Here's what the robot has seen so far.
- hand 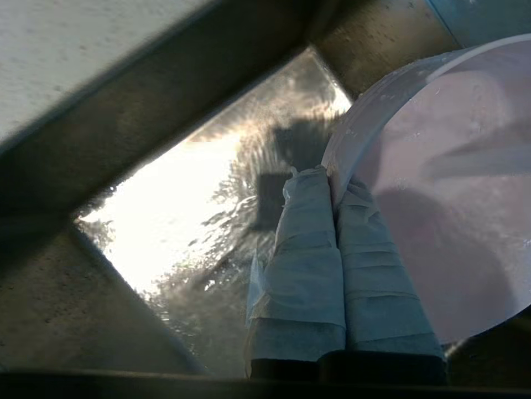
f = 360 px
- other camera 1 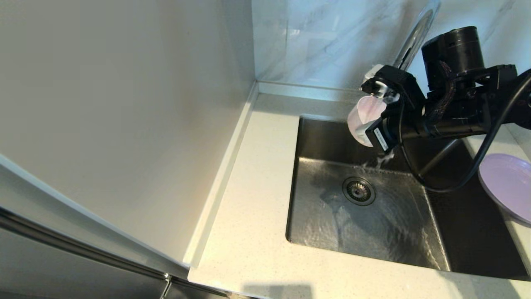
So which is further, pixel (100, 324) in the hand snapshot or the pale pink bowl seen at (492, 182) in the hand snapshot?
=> Pixel (100, 324) in the hand snapshot.
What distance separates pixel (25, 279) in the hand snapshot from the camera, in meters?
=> Approx. 0.323 meters.
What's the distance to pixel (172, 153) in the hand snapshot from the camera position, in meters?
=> Approx. 0.458 meters.
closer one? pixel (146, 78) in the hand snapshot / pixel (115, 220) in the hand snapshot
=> Pixel (146, 78) in the hand snapshot.
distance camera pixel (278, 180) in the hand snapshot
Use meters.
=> Approx. 0.476 meters.
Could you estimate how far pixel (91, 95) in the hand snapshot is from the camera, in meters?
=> Approx. 0.250 meters.
